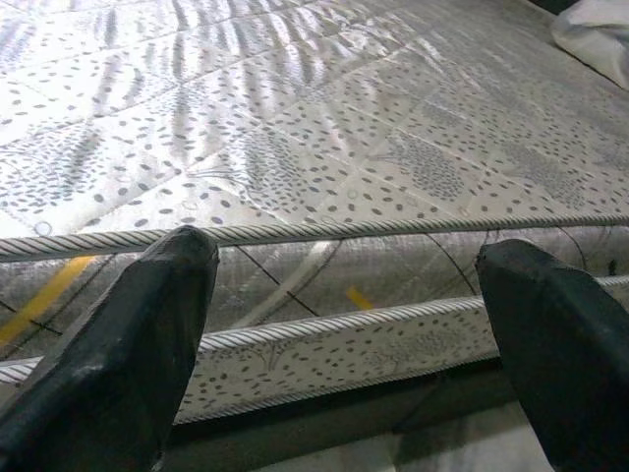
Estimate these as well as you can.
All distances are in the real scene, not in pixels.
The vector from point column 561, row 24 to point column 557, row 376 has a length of 109 cm.
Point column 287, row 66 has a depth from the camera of 48 cm.
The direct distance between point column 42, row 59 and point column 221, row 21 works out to 25 cm.
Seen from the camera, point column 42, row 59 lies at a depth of 37 cm.
